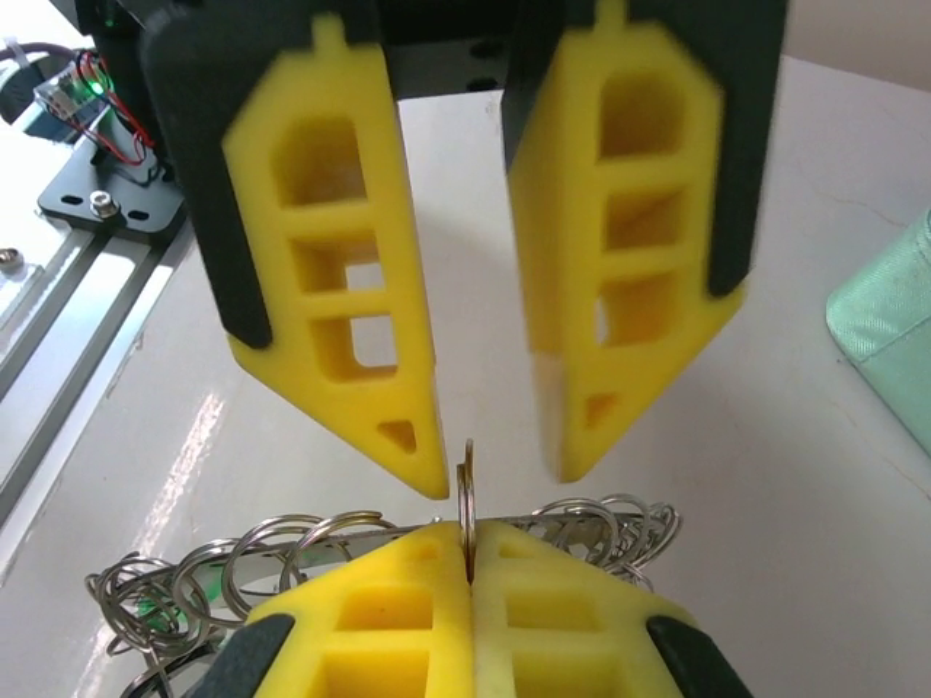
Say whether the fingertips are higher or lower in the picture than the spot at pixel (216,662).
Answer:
Higher
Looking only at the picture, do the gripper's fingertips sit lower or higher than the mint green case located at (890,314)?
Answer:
Lower
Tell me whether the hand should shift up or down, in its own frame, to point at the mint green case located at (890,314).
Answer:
Down
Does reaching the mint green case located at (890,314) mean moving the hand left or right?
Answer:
Right
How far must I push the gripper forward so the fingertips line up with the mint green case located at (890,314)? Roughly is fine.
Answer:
21 centimetres
